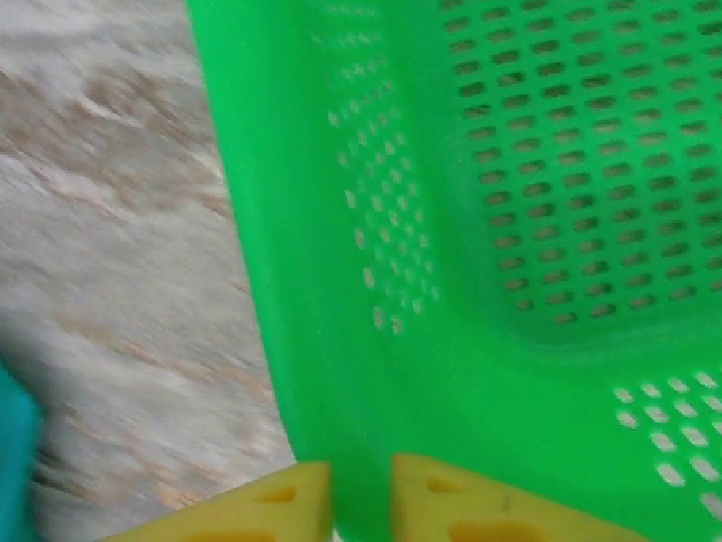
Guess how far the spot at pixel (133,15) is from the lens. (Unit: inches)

7.7

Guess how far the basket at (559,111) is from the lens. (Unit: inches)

6.9

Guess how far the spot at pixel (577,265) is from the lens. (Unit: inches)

7.1

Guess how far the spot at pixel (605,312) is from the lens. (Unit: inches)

7.1

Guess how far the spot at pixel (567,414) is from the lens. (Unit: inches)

6.2

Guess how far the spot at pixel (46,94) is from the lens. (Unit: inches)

7.8

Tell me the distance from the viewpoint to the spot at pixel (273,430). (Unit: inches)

7.8

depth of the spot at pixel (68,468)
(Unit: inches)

8.0

